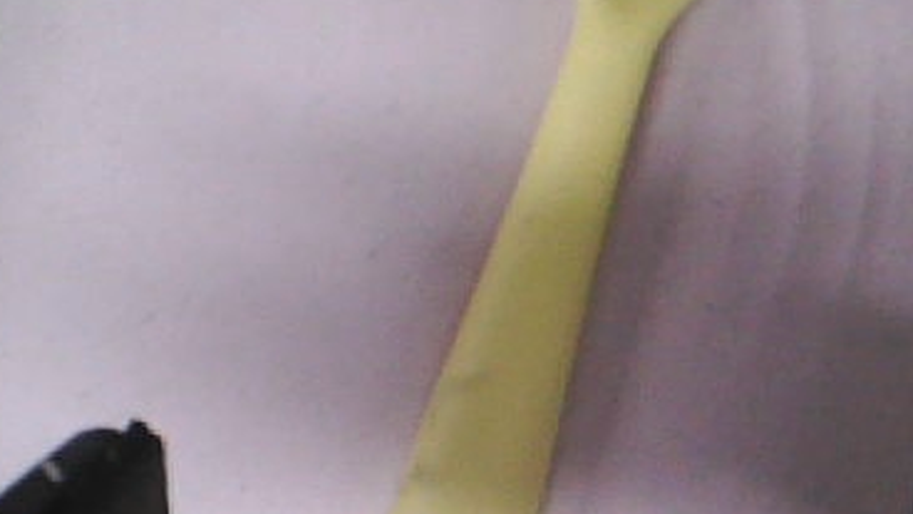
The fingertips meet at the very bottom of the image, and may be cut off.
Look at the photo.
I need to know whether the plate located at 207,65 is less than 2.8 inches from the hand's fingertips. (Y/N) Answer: N
